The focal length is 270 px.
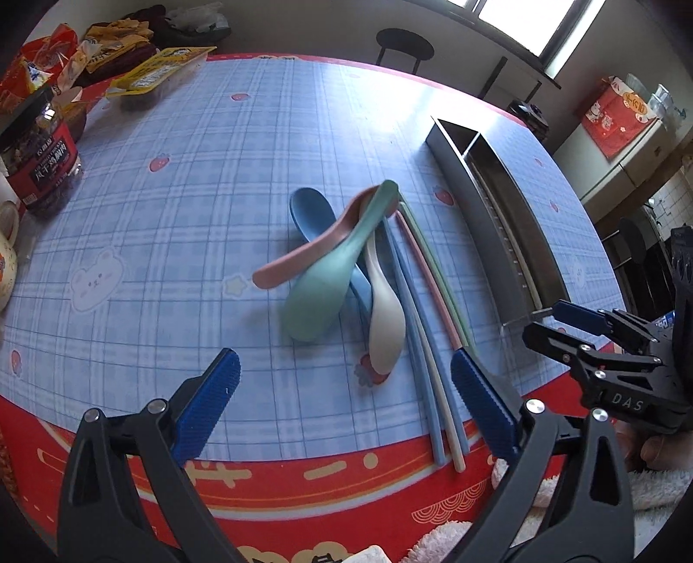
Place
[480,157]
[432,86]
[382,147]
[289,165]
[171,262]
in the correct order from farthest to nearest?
[432,86] → [480,157] → [382,147] → [289,165] → [171,262]

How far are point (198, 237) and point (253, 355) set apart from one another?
0.107 metres

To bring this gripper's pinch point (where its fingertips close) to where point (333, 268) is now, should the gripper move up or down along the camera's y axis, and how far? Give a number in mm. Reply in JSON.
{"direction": "up", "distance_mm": 41}

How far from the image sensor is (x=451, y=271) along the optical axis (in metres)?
0.239

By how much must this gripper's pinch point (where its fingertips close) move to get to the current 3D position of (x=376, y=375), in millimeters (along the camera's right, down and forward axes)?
(22, 35, 51)

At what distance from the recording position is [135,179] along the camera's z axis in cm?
19.9

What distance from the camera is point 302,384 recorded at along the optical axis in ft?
0.549

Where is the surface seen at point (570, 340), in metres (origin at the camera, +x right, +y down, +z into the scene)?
(0.141, 0.039, 0.120)

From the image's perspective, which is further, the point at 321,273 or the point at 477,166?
the point at 477,166

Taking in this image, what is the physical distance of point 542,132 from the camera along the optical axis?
0.945 meters

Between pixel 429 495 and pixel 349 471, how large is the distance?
0.233 ft

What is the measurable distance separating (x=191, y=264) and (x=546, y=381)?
1.182ft

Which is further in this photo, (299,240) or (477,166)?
(477,166)

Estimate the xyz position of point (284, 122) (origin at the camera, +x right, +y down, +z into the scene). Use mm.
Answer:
(-75, -189, 279)

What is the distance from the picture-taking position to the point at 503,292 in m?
0.224

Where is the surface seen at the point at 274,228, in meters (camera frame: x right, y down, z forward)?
(-0.059, -0.041, 0.213)

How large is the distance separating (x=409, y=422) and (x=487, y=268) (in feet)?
0.553

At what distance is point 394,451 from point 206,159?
31.2 centimetres

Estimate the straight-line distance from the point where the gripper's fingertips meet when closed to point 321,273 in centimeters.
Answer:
6.2

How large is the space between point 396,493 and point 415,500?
0.061 feet

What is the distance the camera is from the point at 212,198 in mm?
211

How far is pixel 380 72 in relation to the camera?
43.2 cm

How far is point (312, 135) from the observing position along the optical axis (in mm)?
278

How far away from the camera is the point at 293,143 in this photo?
0.867ft

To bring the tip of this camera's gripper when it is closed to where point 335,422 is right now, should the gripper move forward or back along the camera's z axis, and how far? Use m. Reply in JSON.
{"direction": "forward", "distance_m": 0.030}

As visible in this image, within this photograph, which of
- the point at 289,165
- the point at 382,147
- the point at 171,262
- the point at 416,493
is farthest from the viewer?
the point at 382,147

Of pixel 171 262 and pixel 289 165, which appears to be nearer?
pixel 171 262
